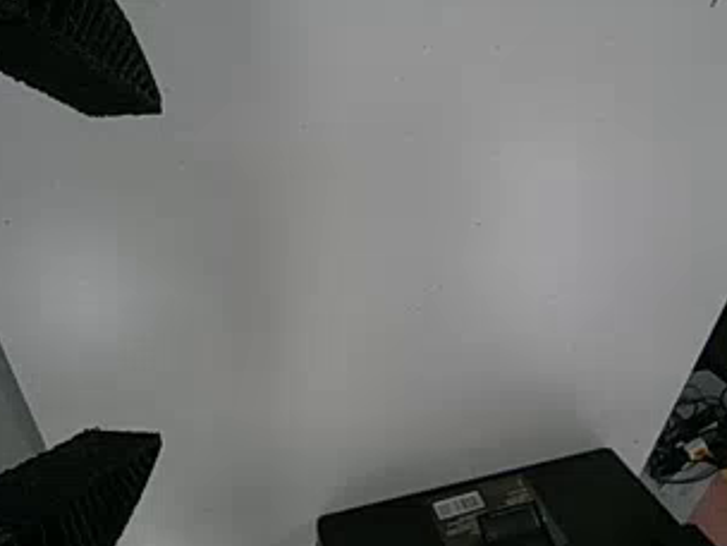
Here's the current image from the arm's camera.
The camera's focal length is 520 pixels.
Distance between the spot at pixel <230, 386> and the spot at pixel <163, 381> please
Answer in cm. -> 4.7 centimeters.
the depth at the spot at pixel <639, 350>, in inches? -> 19.5 inches.
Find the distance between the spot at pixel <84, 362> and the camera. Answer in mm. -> 336 millimeters.
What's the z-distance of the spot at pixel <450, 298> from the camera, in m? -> 0.394 meters.
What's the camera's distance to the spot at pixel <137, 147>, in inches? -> 10.8 inches.
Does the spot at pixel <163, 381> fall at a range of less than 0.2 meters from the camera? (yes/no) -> No.
